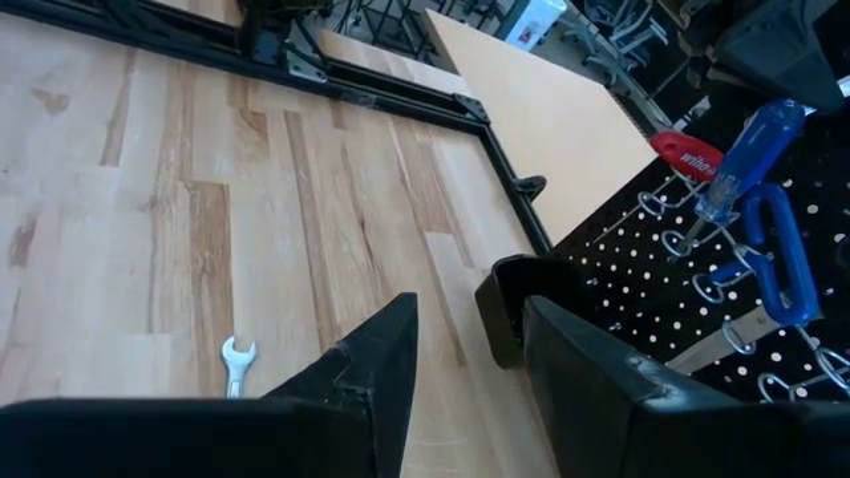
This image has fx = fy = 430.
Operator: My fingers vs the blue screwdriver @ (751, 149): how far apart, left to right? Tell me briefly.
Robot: Roughly 20.1 centimetres to the right.
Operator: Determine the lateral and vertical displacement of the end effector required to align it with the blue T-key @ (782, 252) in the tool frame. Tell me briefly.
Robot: It's 22.8 centimetres to the right and 5.3 centimetres down.
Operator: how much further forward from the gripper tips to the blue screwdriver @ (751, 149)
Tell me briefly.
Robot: Approximately 18.9 centimetres.
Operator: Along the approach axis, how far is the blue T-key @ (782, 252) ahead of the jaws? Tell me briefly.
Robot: Looks like 17.1 centimetres.
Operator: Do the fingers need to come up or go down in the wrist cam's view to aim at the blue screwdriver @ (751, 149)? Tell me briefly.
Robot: Camera frame says up.
